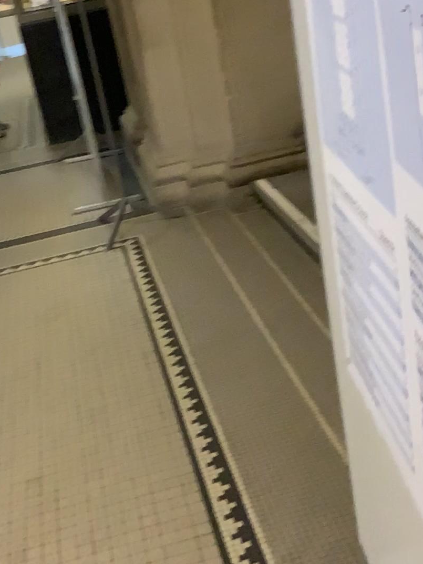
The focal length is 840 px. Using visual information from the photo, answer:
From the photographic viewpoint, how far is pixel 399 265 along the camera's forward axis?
0.98 metres

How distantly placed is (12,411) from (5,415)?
0.10 feet

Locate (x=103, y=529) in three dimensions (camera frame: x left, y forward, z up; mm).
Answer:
(288, 2251, -661)

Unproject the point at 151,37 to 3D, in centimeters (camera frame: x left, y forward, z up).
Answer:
(32, 440, 129)

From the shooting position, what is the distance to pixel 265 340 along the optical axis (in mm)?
3070

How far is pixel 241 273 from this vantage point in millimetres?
3674

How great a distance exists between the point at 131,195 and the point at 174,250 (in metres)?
0.99

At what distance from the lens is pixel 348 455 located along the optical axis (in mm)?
1718

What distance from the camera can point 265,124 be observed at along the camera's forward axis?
14.3 ft

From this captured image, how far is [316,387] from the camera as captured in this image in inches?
108

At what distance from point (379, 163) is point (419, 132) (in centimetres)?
19

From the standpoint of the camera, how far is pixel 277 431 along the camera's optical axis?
2536 mm

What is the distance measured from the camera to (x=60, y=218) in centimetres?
478

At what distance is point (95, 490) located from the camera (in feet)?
7.92

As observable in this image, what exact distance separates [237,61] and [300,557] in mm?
2824

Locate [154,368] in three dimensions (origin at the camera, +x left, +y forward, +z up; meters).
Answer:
(0.20, 3.02, -0.31)
